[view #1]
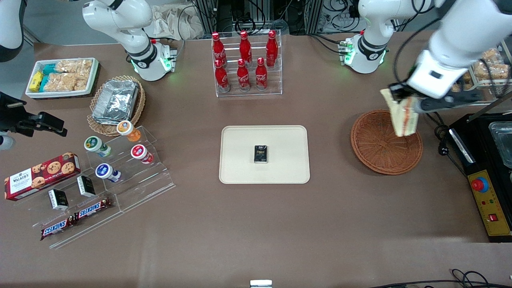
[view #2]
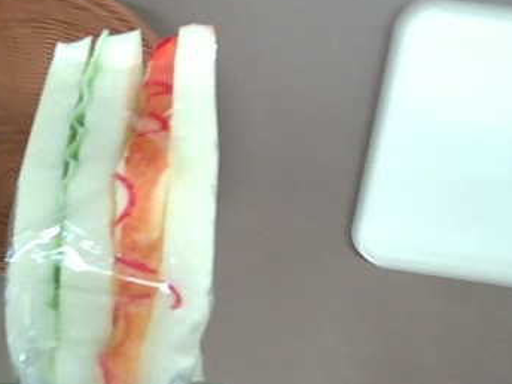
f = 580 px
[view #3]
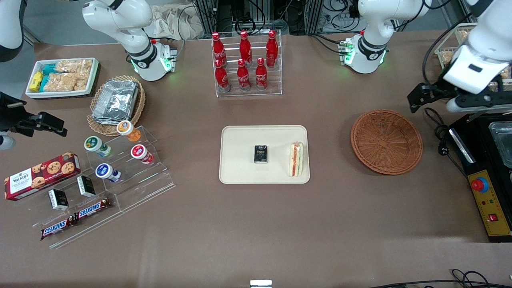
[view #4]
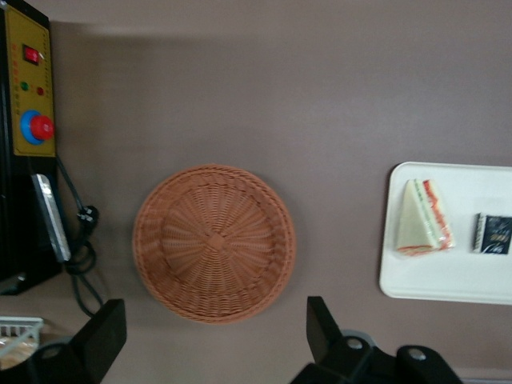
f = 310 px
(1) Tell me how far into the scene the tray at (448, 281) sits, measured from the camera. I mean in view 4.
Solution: 61.0 cm
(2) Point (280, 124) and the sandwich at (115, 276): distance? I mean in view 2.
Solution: 46.9 cm
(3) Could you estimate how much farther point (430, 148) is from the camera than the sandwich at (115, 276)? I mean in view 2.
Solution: 47.1 cm
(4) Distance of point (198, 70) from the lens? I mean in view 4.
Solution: 57.9 cm
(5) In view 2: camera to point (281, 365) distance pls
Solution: 67.0 cm
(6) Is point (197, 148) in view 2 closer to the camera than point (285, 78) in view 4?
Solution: Yes
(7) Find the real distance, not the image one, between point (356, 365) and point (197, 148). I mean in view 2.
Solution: 57.6 cm
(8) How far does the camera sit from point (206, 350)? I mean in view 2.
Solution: 66.0 cm
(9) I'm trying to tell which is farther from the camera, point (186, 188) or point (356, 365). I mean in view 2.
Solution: Point (356, 365)
